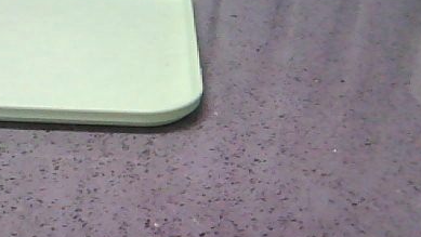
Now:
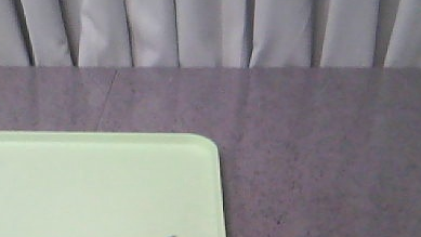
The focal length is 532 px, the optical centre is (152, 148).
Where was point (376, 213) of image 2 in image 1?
[368, 45]
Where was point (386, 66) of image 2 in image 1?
out of view
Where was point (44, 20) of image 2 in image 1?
out of view
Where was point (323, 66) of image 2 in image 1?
out of view
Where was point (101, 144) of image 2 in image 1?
out of view
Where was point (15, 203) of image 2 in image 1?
out of view
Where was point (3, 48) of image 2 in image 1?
out of view
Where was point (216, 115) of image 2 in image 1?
out of view
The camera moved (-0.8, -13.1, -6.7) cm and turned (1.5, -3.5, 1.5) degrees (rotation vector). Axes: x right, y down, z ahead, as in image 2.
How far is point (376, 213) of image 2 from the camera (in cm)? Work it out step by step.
In image 1: (368, 45)
Lens distortion: small
Corrected for the turn = (368, 45) rotated by (-1.5, 3.5, -1.5) degrees = (403, 51)
Parallax in y = 51 - 213 = -162 px
Pixels from centre = 51 - 148 = -97 px
Depth = (focal length · move down - pixels from centre · move ahead) / parallax = (532 · (-13.1) - (-97) · (-6.7)) / (-162) = (-6969.2 - 649.9) / (-162) = -7619.1 / (-162) = 47.0 cm
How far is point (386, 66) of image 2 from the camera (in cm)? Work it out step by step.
In image 1: out of view, so can't triangulate
Depth ≈ 75.9 cm
